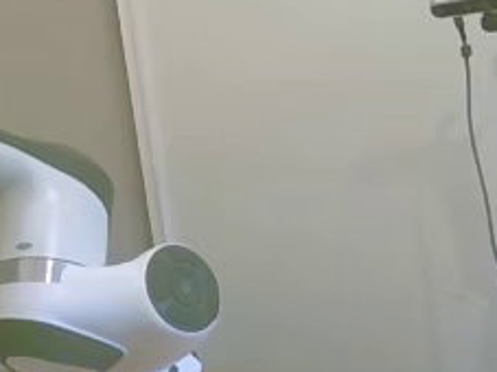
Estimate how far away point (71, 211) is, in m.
0.655
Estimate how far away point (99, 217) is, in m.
0.675
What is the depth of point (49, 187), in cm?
65.5
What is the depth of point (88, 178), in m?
0.675
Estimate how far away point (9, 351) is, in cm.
62.5
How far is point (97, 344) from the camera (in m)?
0.635
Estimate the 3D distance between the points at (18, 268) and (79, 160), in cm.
10.2
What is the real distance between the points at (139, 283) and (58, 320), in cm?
6.4
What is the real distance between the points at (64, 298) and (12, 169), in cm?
10.7
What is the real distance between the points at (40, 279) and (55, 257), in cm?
2.1
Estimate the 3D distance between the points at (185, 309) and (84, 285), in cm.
7.5
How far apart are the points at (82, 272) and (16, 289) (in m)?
0.049
